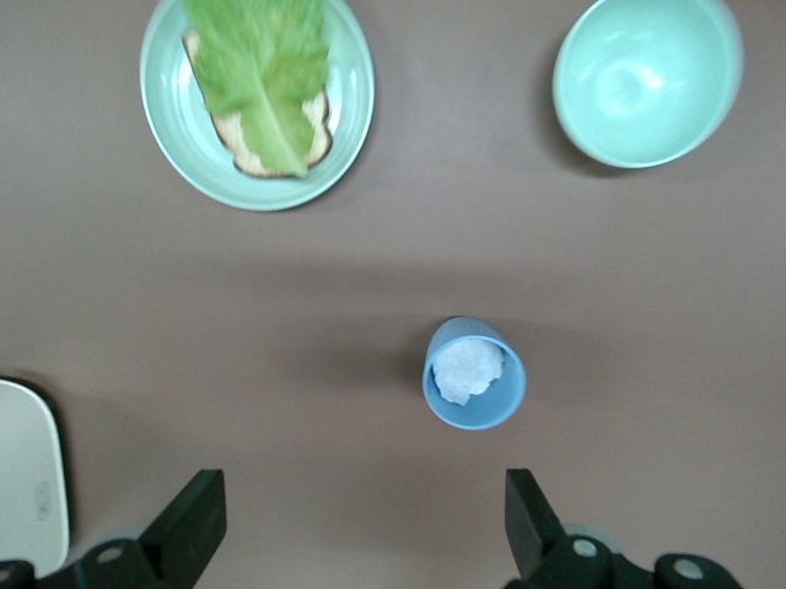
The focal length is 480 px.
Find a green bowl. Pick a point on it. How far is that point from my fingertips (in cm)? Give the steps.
Where the fingertips would meet: pixel (367, 479), depth ≈ 16.4 cm
Green bowl: pixel (647, 70), depth ≈ 39.9 cm
Forward = object depth - fingertip depth = 39.9 - 16.4 = 23.5 cm
Right of the fingertips ≈ 22.3 cm
Down from the fingertips ≈ -25.7 cm
Total distance = √(forward² + right² + down²) = √(23.5² + 22.3² + (-25.7)²) = 41.4 cm
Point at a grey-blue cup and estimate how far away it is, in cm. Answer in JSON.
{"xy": [486, 410], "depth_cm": 40.3}
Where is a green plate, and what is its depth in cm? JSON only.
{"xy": [178, 119], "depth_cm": 42.1}
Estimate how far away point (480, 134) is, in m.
0.43
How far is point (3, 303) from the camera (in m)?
0.48
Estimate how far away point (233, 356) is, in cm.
48.4
